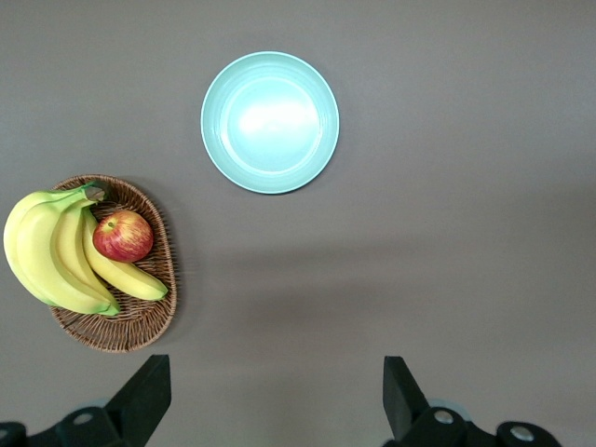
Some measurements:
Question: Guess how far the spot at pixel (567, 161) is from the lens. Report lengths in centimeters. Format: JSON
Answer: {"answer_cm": 54.4}

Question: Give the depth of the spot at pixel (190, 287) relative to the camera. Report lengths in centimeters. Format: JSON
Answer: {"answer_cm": 58.1}

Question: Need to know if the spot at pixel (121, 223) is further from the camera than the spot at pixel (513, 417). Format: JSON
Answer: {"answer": false}

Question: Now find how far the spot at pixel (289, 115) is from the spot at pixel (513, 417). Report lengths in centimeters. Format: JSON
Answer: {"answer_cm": 62.6}

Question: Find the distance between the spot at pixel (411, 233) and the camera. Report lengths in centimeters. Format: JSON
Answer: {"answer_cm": 56.4}

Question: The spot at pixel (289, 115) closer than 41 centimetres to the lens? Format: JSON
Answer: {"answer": false}

